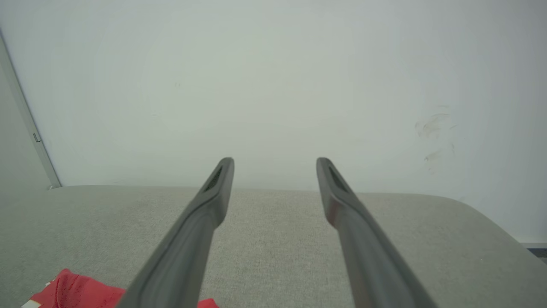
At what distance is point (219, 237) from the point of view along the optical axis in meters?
0.338

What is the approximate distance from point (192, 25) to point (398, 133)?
665 mm

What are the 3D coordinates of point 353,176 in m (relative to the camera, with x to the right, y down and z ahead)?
(0.257, 0.078, 0.656)

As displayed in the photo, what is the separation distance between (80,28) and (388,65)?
94.5cm

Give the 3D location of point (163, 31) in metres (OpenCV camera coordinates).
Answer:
(-0.318, -0.355, 0.602)

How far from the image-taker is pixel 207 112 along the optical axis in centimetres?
66.1

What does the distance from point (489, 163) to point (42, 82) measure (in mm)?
1523

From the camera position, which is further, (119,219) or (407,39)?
(407,39)

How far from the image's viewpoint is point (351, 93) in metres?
0.578

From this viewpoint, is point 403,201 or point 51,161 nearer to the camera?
point 403,201

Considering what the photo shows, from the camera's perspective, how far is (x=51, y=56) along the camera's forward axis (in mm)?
685

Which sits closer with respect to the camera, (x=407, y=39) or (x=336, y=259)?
(x=336, y=259)

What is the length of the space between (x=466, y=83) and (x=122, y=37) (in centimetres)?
99.3

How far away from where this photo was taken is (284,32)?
554 millimetres

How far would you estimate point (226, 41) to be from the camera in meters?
0.585

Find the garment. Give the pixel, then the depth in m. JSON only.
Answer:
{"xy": [77, 293], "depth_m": 0.230}

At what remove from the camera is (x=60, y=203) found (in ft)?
1.558

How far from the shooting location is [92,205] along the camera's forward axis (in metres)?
0.458
